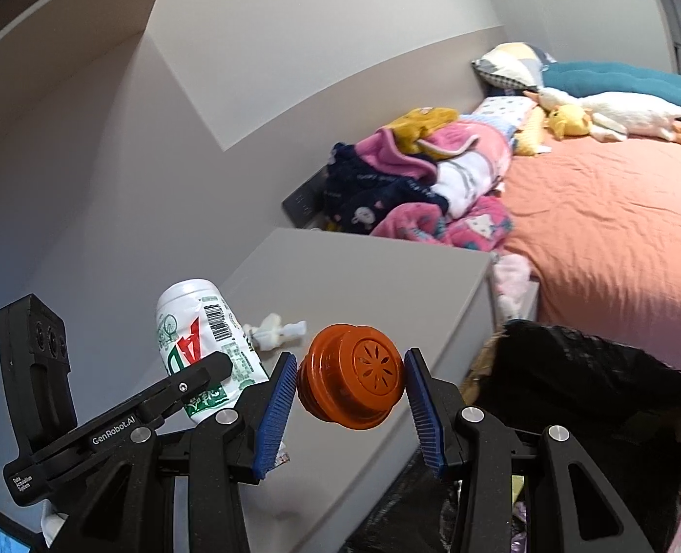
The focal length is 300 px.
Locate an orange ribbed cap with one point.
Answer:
(353, 383)

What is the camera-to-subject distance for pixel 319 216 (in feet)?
2.45

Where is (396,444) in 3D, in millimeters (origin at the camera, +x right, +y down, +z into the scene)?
(53, 161, 254)

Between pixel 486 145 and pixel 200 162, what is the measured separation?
2.449ft

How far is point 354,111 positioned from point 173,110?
0.50 m

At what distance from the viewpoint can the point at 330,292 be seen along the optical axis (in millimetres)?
419

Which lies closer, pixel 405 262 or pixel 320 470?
pixel 320 470

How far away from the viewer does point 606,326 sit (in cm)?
50.0

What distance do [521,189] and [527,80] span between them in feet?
2.98

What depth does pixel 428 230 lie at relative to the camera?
0.53m

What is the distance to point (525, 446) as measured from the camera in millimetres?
61

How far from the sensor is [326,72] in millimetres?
677

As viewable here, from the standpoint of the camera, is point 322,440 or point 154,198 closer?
point 322,440

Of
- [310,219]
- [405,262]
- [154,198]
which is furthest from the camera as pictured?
[310,219]

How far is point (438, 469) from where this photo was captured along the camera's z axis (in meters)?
0.06

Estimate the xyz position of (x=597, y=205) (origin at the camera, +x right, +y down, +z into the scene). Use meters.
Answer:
(0.726, -0.211, 0.602)

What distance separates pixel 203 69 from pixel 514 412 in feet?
2.88

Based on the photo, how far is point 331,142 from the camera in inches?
29.11
